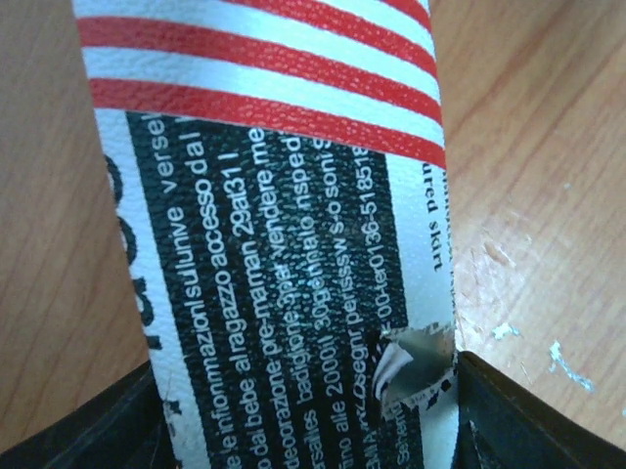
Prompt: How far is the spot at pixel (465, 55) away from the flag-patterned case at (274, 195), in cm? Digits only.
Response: 6.8

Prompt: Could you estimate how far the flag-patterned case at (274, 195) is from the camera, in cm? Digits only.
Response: 5.8

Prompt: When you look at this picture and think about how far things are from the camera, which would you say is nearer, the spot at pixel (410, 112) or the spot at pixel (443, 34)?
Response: spot at pixel (410, 112)

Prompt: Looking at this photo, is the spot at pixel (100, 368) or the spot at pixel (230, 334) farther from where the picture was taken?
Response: spot at pixel (100, 368)

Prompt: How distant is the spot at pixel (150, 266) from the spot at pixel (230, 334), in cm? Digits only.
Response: 1.6

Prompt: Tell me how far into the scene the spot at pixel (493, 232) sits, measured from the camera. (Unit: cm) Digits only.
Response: 10.0

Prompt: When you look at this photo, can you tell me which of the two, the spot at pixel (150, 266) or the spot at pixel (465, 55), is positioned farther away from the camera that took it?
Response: spot at pixel (465, 55)

